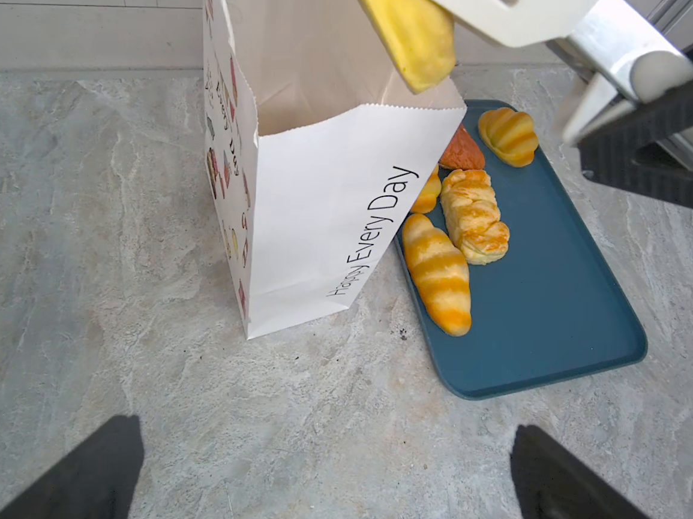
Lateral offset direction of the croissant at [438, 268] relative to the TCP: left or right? Easy: right.
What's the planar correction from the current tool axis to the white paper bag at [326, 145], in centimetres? Shift 0.1 centimetres to the right and 2.3 centimetres up.
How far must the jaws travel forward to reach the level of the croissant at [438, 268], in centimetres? Around 29.6 centimetres to go.
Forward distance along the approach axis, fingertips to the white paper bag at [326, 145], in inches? About 4.9 inches along the axis.
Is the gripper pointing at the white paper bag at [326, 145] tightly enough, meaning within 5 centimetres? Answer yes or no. yes
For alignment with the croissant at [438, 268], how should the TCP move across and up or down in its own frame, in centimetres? The sideways and vertical offset from the gripper's axis to the croissant at [438, 268] is 12.2 centimetres to the right and 16.7 centimetres down.
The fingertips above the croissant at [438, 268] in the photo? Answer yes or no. No.
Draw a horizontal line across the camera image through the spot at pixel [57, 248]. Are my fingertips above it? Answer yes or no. No.
